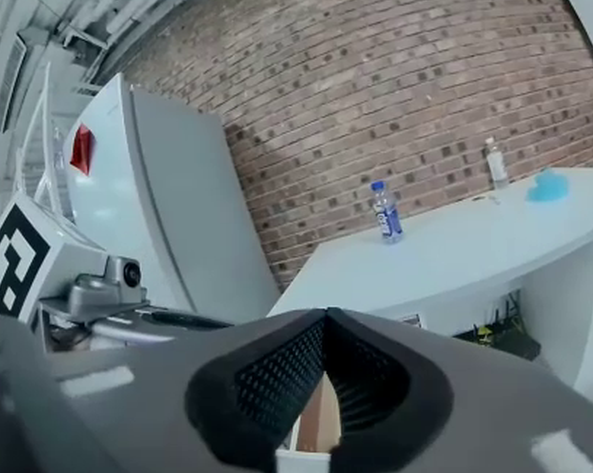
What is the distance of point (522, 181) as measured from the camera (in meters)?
0.63

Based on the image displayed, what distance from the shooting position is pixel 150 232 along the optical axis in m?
0.55

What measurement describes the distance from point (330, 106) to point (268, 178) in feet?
1.42

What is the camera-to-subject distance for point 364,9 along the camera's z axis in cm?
66.2

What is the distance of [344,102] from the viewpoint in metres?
0.82

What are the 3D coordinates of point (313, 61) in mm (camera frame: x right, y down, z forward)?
(55, -778, 811)

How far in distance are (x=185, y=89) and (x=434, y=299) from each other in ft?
4.83

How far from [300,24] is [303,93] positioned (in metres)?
0.38

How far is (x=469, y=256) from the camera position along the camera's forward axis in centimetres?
39.9

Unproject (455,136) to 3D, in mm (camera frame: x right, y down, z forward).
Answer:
(653, -405, 712)

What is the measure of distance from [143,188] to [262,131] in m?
0.62

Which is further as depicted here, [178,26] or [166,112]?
[178,26]

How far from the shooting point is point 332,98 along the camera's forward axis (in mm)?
835

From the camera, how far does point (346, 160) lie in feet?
2.93

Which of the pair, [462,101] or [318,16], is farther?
[318,16]

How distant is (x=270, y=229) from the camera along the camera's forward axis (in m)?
1.10

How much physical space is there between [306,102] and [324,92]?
3.57 inches

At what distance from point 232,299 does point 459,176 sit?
3.338 feet

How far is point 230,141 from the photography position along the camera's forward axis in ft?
3.43

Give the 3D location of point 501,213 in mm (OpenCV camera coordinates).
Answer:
(605, -49, 492)

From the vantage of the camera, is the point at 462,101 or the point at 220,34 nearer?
the point at 462,101
